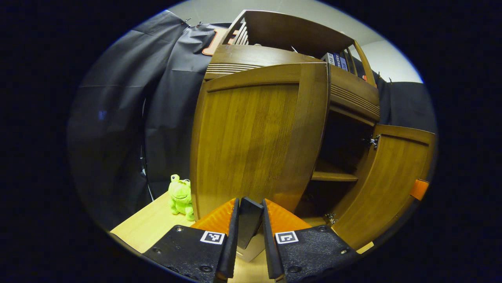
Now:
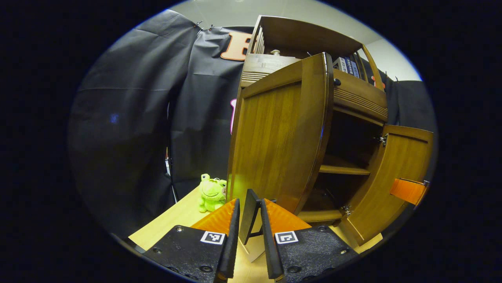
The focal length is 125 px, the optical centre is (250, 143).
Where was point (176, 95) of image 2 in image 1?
[152, 92]
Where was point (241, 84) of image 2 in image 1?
[205, 76]
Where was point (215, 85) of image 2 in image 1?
[193, 82]
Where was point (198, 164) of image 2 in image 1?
[172, 163]
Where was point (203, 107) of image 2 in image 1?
[178, 104]
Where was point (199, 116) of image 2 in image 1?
[174, 113]
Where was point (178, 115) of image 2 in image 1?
[153, 112]
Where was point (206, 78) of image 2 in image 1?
[184, 74]
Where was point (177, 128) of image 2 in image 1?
[151, 126]
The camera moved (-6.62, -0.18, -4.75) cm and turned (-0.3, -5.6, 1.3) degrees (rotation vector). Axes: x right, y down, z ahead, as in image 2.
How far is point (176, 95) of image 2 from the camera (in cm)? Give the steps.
Same point in image 1: (152, 92)
Lens distortion: too large to triangulate
Depth by eye: about 52.2 cm
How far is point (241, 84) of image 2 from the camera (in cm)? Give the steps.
Same point in image 1: (205, 76)
Lens distortion: too large to triangulate
Depth by eye: about 30.9 cm
